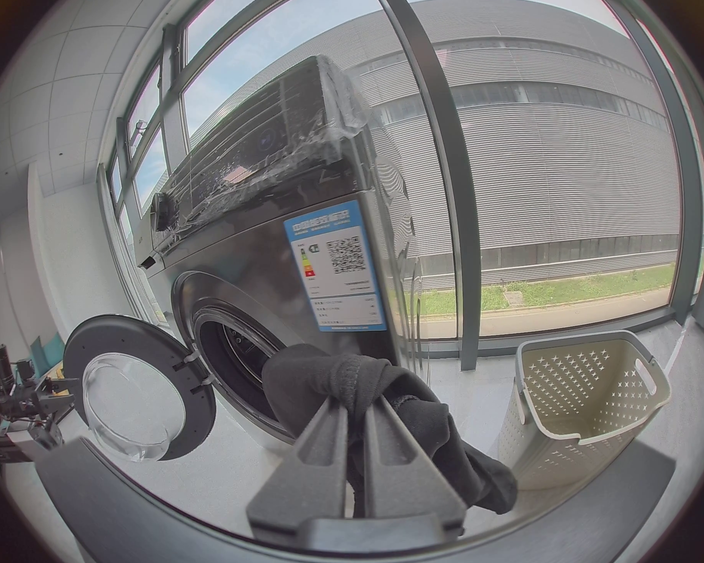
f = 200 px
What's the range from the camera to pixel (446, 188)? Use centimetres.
60.5 cm
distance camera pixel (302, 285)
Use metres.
0.181 m
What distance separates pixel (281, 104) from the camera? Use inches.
4.7 in
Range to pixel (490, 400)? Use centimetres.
57.7 cm
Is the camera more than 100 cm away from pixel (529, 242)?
no
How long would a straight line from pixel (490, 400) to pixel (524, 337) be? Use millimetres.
350 mm
